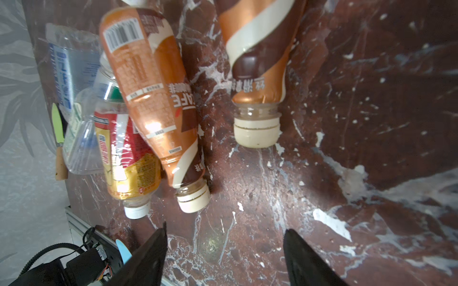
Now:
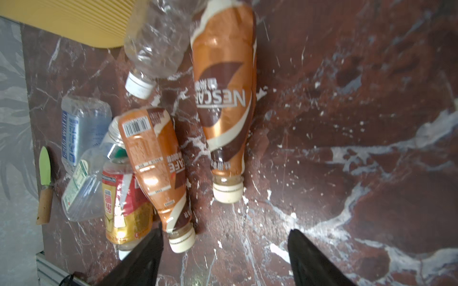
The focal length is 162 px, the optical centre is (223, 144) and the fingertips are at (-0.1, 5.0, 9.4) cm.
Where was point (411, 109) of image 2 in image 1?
out of view
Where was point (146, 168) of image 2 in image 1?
[140, 98]
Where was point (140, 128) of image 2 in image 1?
[128, 37]
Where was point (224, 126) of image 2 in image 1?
[258, 4]
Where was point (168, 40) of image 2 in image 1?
out of view
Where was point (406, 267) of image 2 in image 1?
out of view
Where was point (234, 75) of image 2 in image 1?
out of view
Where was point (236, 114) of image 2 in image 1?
out of view
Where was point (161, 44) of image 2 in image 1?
out of view
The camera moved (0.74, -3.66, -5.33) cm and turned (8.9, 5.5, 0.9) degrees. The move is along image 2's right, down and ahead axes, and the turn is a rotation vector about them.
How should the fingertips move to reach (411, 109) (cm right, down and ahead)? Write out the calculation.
In image 1: out of view, so can't triangulate
Estimated depth ≈ 12.0 cm
Right of the camera ≈ 14.1 cm
Down from the camera ≈ -2.5 cm
Offset = (right, down, depth) − fingertips = (14.1, -2.5, 12.0) − (-0.1, 5.0, 9.4) = (14.2, -7.5, 2.6) cm
Is that point where the fingertips would close? no
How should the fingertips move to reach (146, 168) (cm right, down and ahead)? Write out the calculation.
In image 1: (140, 98)
Lens distortion: small, but non-square pixels can throw off triangulation
Estimated depth ≈ 17.4 cm
Right of the camera ≈ -8.3 cm
Down from the camera ≈ 2.4 cm
Offset = (right, down, depth) − fingertips = (-8.3, 2.4, 17.4) − (-0.1, 5.0, 9.4) = (-8.2, -2.6, 8.0) cm
Is that point where the fingertips would close? no
